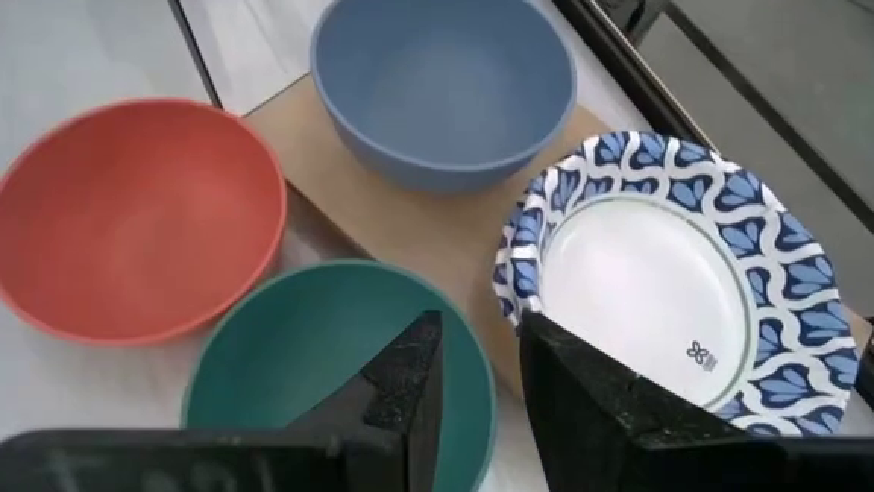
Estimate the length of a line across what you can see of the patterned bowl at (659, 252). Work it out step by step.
Actual size: about 18.6 cm
Opposite edges: (524, 197), (854, 347)
Size in the image = sqrt((854 - 524)^2 + (347 - 197)^2) = 362 px
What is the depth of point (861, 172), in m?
1.812
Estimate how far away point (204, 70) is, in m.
0.396
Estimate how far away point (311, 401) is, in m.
0.299
